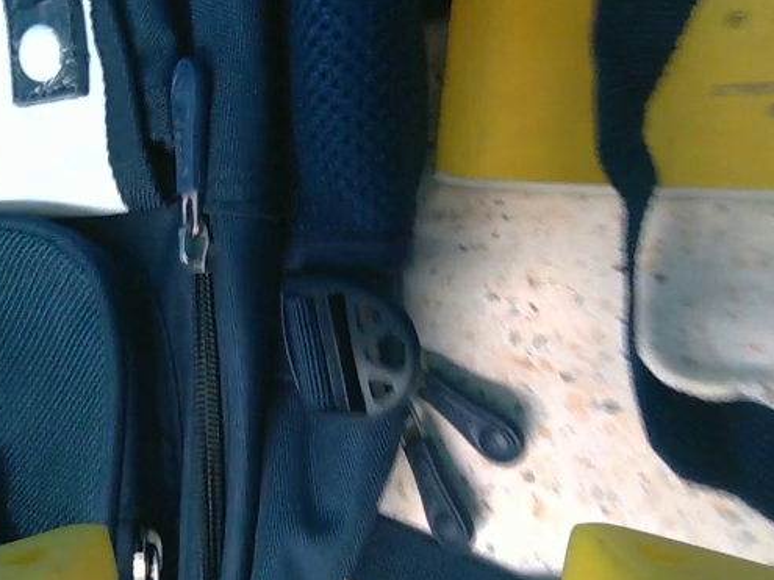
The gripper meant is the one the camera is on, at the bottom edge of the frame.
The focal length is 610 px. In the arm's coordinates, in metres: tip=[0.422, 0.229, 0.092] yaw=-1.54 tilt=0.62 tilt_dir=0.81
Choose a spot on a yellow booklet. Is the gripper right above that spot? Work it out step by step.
Yellow booklet: at (530, 71)
Spot straight below the gripper: (464, 452)
Offset right in the image ≈ 0.021 m
Offset up in the image ≈ 0.085 m
Image right, in the arm's axes = (cos(yaw), sin(yaw)) = (cos(-1.54), sin(-1.54)) = (0.031, -1.000)
Image up, in the arm's axes = (-sin(yaw), cos(yaw)) = (1.000, 0.031)
Move = offset right × image right + offset up × image up = 0.021 × (0.031, -1.000) + 0.085 × (1.000, 0.031) = (0.086, -0.018) m
Target = tip + move = (0.422, 0.229) + (0.086, -0.018) = (0.508, 0.211) m
Length of the move = √(0.086² + (-0.018)²) = 0.088 m
Lined up (within 0.02 m)? 0.088 ≥ 0.02, so no
